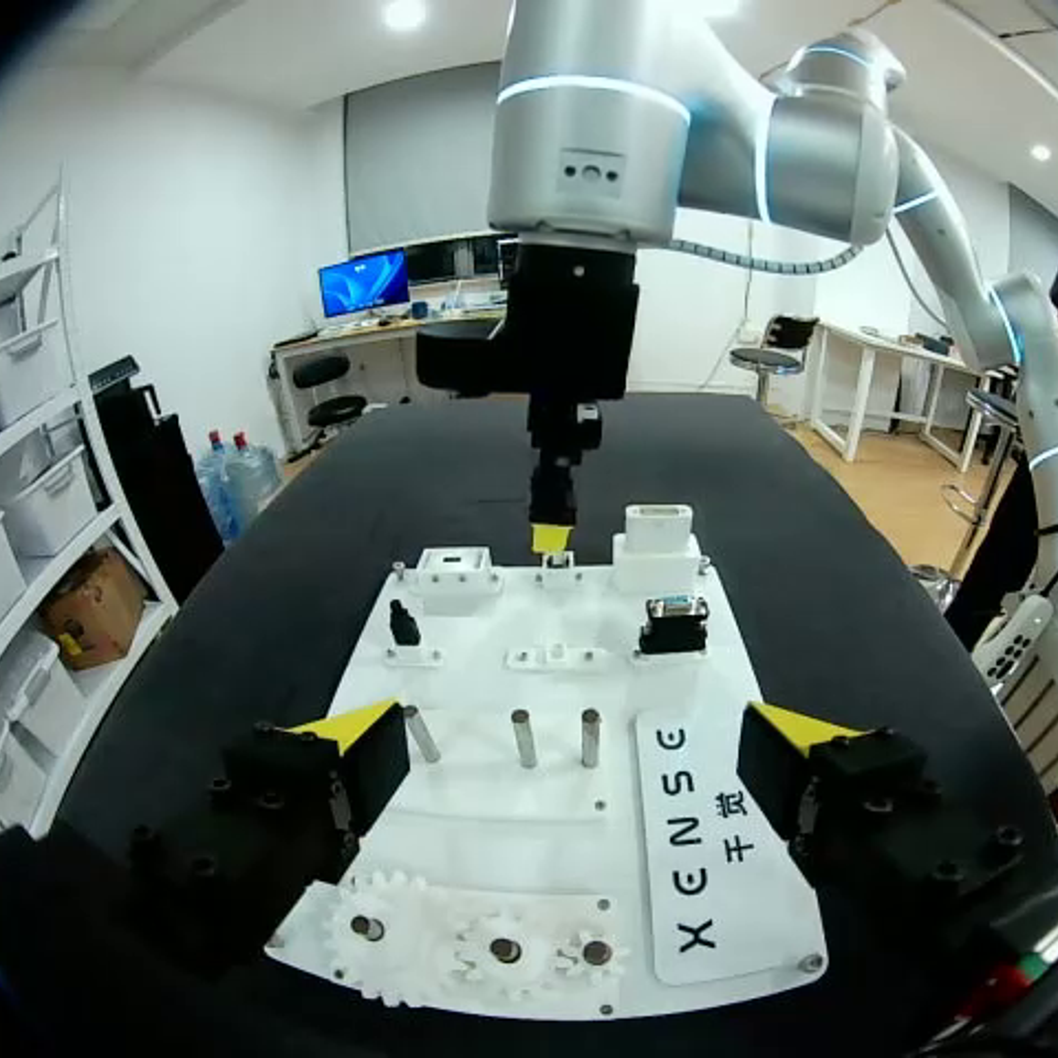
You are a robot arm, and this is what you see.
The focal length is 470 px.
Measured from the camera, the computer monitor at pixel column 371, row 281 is 243 centimeters away.
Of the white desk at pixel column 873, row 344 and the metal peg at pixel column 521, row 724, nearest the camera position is the metal peg.
